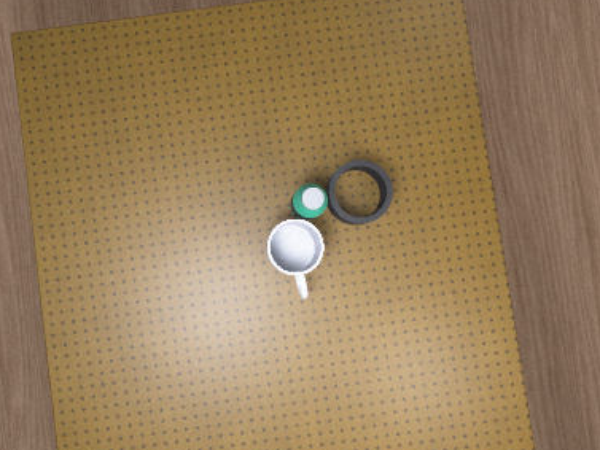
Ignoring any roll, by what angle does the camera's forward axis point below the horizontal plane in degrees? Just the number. 84
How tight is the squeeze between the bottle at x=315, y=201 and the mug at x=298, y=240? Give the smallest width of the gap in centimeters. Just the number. 0.7
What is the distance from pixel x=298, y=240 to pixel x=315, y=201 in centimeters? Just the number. 11.7
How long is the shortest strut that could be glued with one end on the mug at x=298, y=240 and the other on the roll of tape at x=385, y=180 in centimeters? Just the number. 4.3
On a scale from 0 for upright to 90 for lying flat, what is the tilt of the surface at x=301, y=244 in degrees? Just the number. 89
